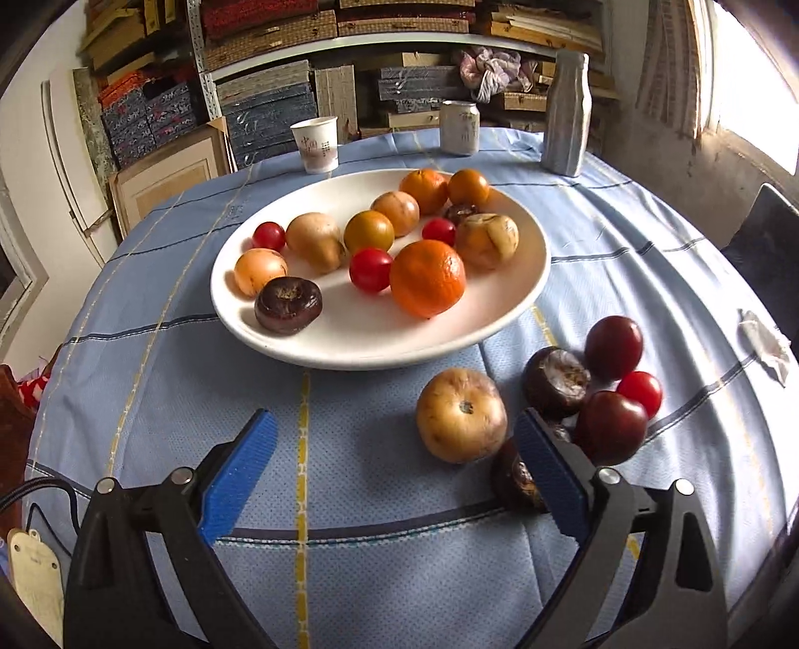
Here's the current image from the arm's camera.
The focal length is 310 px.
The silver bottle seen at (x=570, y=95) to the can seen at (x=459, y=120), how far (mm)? 180 millimeters
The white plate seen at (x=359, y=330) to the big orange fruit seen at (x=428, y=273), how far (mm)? 55 millimeters
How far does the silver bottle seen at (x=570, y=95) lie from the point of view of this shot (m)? 0.289 meters
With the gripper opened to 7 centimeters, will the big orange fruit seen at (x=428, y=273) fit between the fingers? Yes
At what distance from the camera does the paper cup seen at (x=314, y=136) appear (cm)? 36.8 centimeters
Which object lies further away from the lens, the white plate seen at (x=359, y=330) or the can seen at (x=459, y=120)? The can
